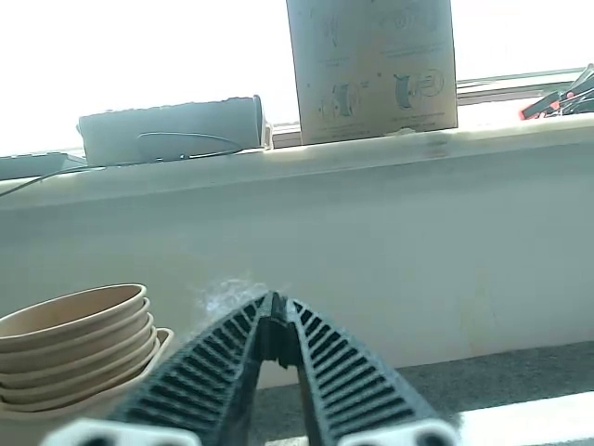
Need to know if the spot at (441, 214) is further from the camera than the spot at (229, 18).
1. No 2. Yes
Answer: 1
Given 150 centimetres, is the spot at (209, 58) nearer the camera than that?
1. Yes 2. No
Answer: 1
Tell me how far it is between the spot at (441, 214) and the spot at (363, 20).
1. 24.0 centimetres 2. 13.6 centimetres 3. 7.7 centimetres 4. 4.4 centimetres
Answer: 1
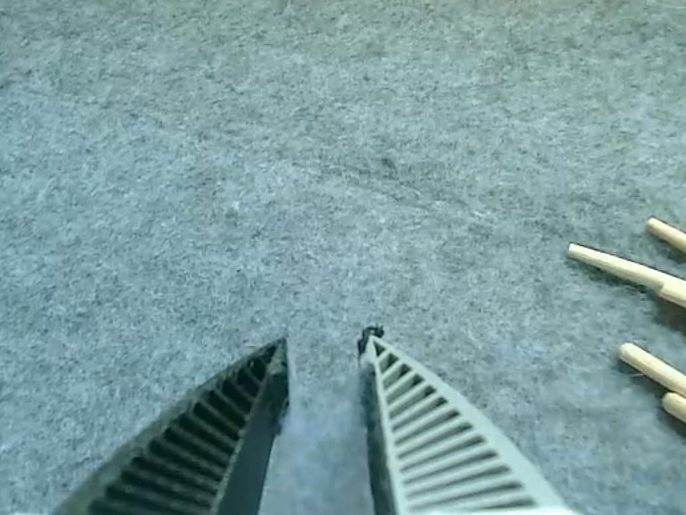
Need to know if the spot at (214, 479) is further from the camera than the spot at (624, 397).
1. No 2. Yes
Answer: 1
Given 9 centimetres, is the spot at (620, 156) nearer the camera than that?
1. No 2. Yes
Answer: 1
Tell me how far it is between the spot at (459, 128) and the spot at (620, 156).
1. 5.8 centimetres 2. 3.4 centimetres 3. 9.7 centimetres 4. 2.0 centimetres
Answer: 1
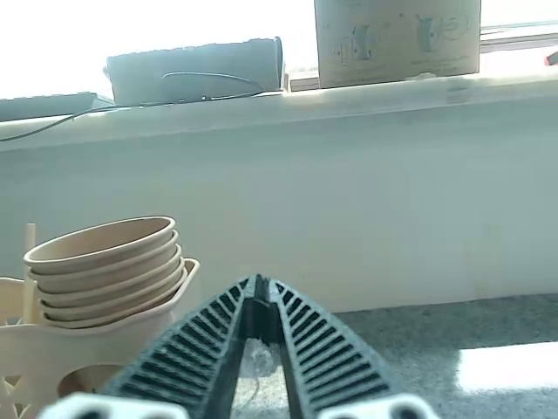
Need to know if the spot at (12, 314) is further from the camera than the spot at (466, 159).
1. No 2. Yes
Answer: 1
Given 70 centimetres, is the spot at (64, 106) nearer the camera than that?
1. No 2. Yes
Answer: 2
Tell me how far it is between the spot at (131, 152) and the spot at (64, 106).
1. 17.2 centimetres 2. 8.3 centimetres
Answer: 2
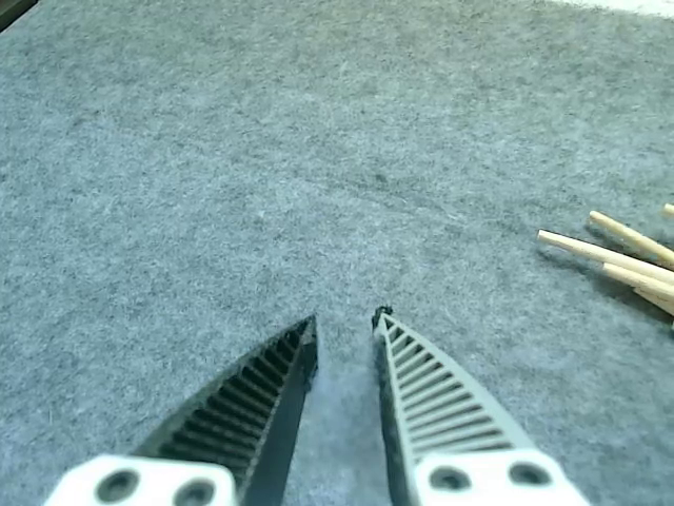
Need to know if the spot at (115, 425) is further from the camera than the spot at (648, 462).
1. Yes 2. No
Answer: 1
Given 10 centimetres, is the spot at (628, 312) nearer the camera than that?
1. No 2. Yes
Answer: 1
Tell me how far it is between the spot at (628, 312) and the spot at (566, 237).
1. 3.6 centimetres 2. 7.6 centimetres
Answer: 1
